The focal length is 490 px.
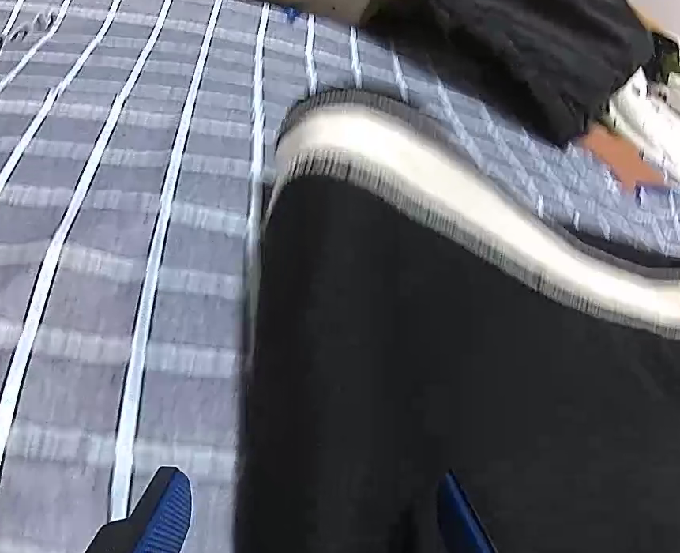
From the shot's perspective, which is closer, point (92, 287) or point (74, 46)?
point (92, 287)

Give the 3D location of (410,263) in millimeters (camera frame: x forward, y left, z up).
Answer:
(174, -25, 5)

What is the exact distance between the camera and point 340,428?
4.98 inches

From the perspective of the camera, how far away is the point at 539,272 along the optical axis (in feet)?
0.728

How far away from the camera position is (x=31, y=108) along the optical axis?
229 millimetres

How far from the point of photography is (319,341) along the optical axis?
0.459 feet

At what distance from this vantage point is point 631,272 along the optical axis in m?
0.276

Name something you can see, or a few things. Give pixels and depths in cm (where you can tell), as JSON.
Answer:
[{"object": "black pants", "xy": [521, 404]}, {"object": "grey checked bedspread", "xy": [8, 278], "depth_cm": 15.3}]

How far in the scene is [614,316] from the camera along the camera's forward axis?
0.236m

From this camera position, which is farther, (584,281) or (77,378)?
(584,281)

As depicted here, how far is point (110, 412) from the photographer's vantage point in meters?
0.134

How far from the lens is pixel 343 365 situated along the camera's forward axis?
13.8 centimetres

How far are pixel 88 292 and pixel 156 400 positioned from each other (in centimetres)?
5.2

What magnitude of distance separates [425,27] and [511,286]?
39.9cm

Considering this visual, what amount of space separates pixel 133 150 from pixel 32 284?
0.098 m

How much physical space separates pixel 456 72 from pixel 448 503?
477 mm

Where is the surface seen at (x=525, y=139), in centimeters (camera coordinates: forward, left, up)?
(43.4, -17.8, 13.7)

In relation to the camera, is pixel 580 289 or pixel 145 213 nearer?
pixel 145 213
